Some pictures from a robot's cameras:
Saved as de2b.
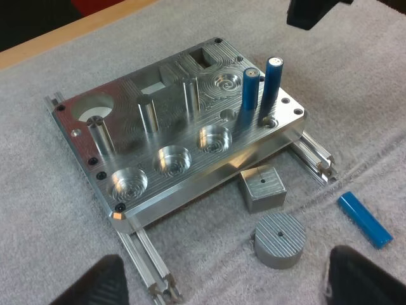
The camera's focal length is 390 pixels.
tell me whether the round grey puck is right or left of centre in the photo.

Right

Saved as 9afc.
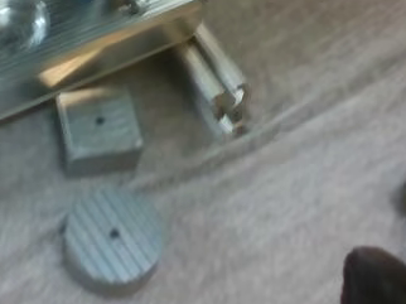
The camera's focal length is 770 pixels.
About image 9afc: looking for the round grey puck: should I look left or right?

Left

